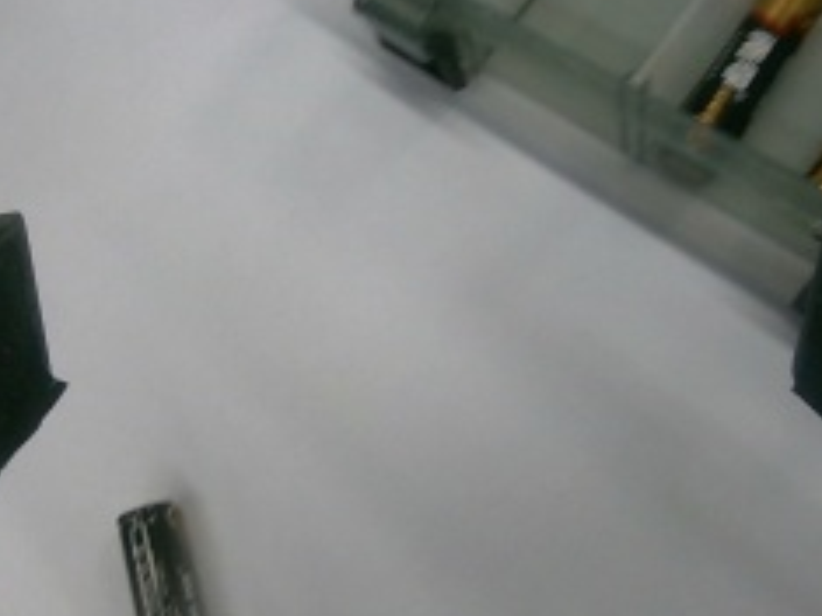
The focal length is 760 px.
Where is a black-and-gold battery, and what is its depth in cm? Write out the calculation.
Location: (722, 103)
Endpoints: (735, 32), (782, 63)
Apparent size = √((782 - 735)² + (63 - 32)²) = 56 px
True size ≈ 1.2 cm
Depth = focal length · true size / apparent size = 760 · 1.2 / 56 = 16.3 cm
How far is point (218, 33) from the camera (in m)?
0.230
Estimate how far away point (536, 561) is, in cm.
16.6
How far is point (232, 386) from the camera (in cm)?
19.9
